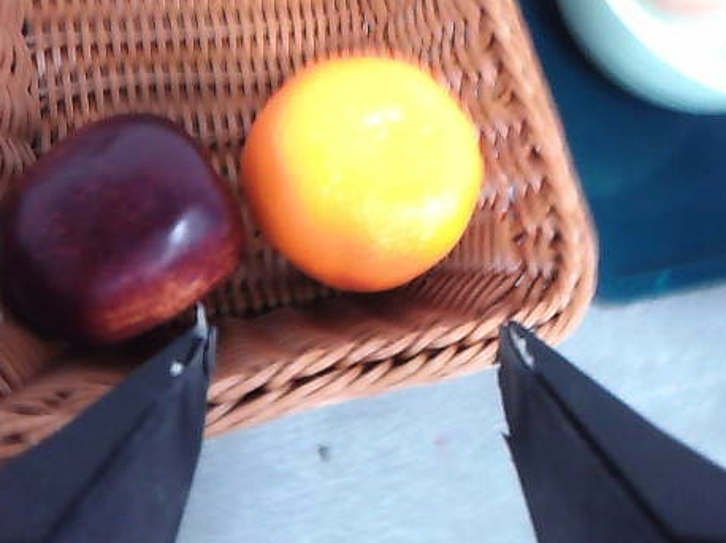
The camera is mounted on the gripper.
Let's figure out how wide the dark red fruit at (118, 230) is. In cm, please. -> roughly 6.7 cm
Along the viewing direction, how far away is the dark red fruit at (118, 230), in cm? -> Roughly 18.6 cm from the viewpoint.
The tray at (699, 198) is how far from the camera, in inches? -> Roughly 13.0 in.
